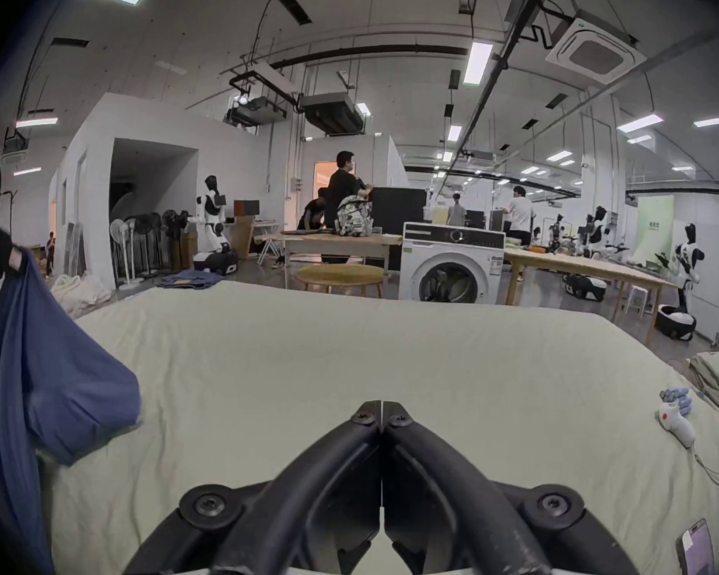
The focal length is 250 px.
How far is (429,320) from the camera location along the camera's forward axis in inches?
29.34

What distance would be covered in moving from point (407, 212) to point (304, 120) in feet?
16.65

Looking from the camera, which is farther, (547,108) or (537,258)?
(547,108)

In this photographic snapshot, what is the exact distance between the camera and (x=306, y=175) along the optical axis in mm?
6378

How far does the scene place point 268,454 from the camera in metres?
0.28

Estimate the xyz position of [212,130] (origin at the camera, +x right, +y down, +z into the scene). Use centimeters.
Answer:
(-320.1, -332.9, 403.7)

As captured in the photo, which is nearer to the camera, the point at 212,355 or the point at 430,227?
the point at 212,355

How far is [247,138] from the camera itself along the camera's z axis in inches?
202.56

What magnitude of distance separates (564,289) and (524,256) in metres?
3.97

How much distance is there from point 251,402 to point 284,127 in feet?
22.52

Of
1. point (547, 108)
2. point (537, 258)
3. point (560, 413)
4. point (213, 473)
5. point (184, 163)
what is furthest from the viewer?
point (547, 108)

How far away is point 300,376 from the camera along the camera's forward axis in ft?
1.50

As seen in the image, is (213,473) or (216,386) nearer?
(213,473)

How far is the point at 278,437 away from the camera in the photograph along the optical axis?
0.31 meters

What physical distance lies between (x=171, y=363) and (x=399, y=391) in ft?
1.60

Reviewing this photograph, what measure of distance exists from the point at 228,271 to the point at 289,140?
395.6 cm

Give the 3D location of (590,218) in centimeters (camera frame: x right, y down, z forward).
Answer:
(463.0, -146.5, 343.2)

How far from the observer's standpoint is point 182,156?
12.843ft

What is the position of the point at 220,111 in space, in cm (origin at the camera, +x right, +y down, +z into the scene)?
(-352.4, -432.3, 454.4)

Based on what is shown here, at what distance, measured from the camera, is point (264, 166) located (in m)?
5.76

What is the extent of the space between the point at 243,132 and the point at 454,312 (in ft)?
21.44

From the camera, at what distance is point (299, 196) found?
21.086ft

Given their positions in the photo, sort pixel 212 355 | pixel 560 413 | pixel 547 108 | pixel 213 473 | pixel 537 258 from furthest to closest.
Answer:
pixel 547 108, pixel 537 258, pixel 212 355, pixel 560 413, pixel 213 473
